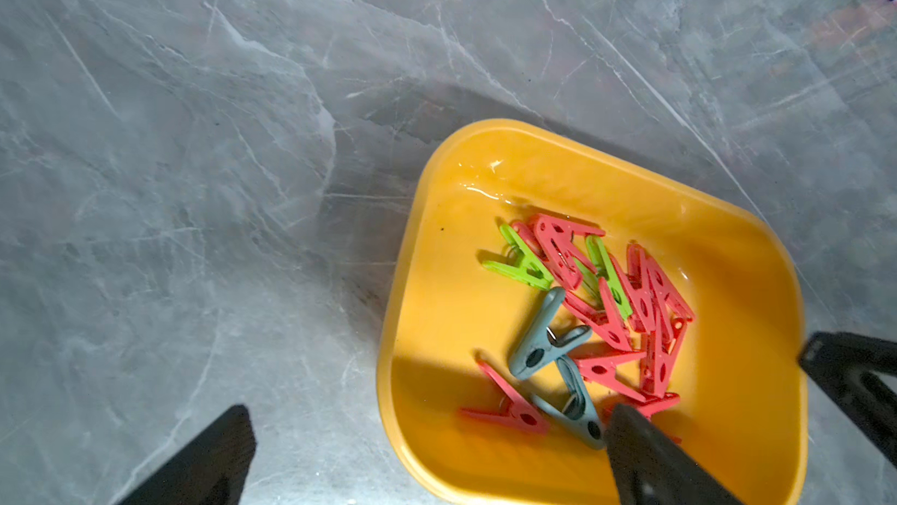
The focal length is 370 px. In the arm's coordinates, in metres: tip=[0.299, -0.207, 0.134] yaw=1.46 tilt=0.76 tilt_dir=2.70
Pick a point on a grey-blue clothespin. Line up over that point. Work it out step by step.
Grey-blue clothespin: at (539, 347)
Going straight down, the gripper lands at: (395, 384)
Gap right in the image ~ 0.097 m
Gap up in the image ~ 0.007 m
Image right, in the arm's axes = (cos(yaw), sin(yaw)) = (cos(1.46), sin(1.46)) = (0.111, 0.994)
Image up, in the arm's axes = (-sin(yaw), cos(yaw)) = (-0.994, 0.111)
Move = gap right * image right + gap up * image up = 0.097 * (0.111, 0.994) + 0.007 * (-0.994, 0.111) = (0.004, 0.097) m
Target = tip + move = (0.299, -0.207) + (0.004, 0.097) = (0.303, -0.110) m
Distance to move = sqrt(0.004**2 + 0.097**2) = 0.097 m
Lined up already (within 0.02 m)? 0.097 >= 0.02, so no
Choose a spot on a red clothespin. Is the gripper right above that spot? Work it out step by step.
Red clothespin: at (554, 231)
Going straight down, the gripper lands at: (395, 384)
Gap right in the image ~ 0.108 m
Gap up in the image ~ 0.072 m
Image right, in the arm's axes = (cos(yaw), sin(yaw)) = (cos(1.46), sin(1.46)) = (0.111, 0.994)
Image up, in the arm's axes = (-sin(yaw), cos(yaw)) = (-0.994, 0.111)
Move = gap right * image right + gap up * image up = 0.108 * (0.111, 0.994) + 0.072 * (-0.994, 0.111) = (-0.060, 0.115) m
Target = tip + move = (0.299, -0.207) + (-0.060, 0.115) = (0.239, -0.092) m
Distance to move = sqrt((-0.060)**2 + 0.115**2) = 0.130 m
Lined up (within 0.02 m)? 0.130 >= 0.02, so no
